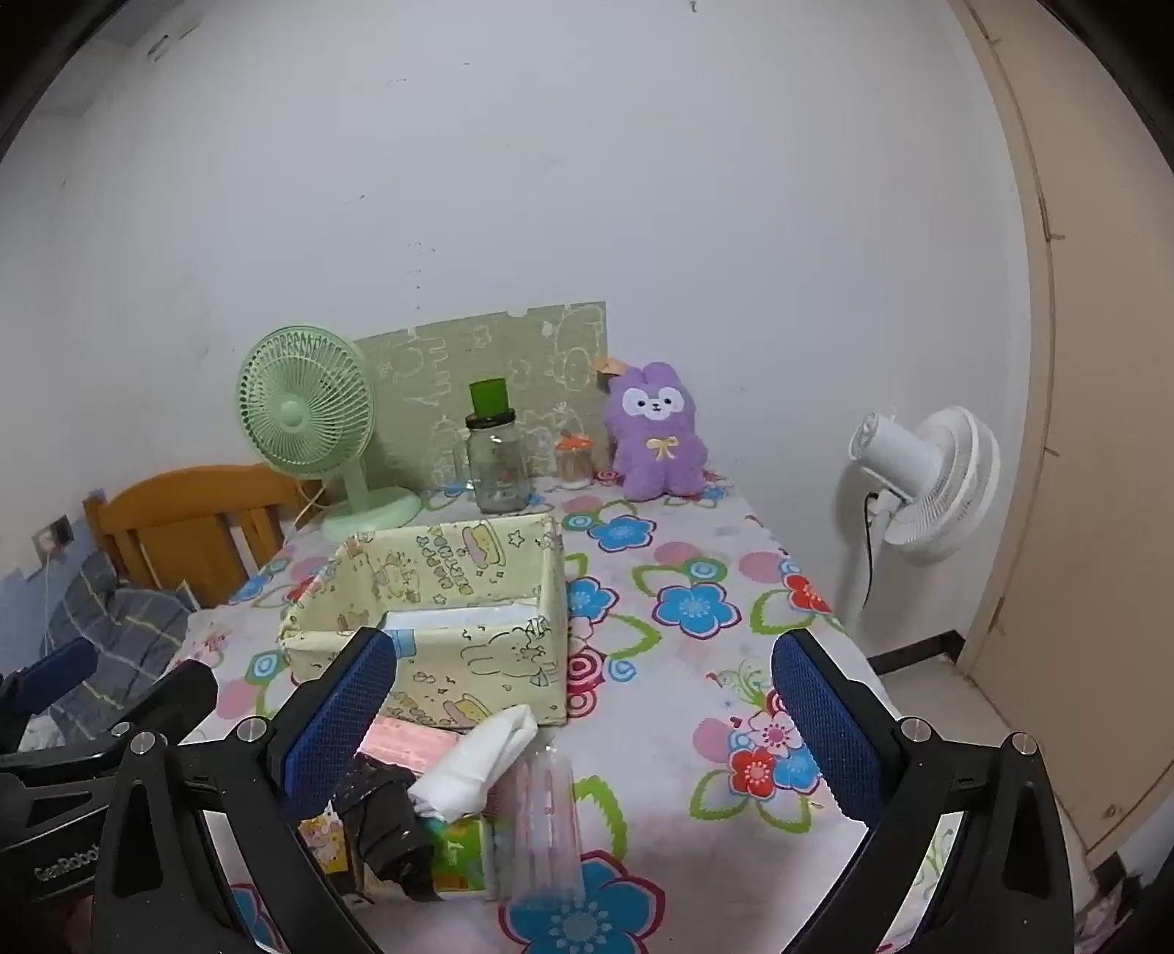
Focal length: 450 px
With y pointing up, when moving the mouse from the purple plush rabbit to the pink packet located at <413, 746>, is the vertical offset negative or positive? Negative
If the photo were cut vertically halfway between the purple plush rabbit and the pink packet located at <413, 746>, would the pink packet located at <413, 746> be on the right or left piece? Left
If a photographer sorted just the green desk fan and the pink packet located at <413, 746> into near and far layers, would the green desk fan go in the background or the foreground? The background
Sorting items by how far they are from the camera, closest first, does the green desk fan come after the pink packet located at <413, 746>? Yes
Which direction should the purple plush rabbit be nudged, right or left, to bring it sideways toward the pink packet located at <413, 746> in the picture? Left
